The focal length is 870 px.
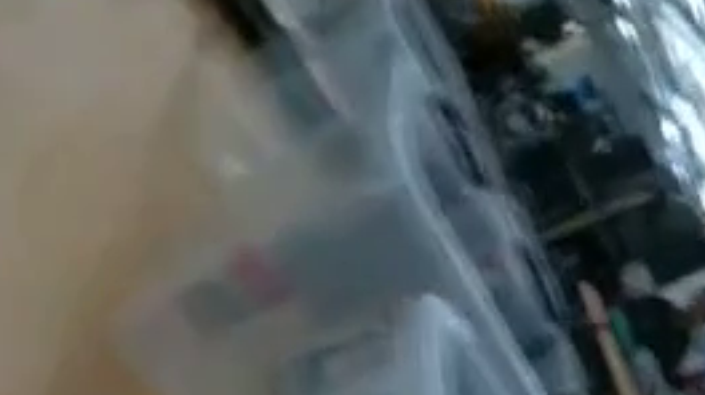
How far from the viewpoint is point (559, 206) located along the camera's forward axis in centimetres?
376.0

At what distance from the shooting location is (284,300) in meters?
0.38

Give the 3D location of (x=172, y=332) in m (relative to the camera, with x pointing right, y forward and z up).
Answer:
(-0.075, 0.388, -0.059)

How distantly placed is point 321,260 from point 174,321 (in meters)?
0.08

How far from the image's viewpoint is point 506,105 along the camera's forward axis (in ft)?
13.86

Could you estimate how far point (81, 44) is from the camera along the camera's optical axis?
45.7cm

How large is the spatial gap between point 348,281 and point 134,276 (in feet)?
0.32

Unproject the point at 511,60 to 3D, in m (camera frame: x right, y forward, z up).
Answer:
(0.788, 4.267, 0.669)

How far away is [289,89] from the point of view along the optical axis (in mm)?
625

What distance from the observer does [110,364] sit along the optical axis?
1.137 feet

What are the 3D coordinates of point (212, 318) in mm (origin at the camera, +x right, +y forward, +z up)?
(-59, 395, -54)

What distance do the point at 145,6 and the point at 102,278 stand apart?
23.7 cm

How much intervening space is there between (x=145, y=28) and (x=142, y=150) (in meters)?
0.11

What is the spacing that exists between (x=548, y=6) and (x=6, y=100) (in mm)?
4272

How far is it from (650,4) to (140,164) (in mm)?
4517

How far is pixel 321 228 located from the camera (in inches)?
13.77

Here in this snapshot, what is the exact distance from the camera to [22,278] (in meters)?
0.33

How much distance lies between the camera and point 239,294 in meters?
0.39

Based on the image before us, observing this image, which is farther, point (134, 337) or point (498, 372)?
point (134, 337)
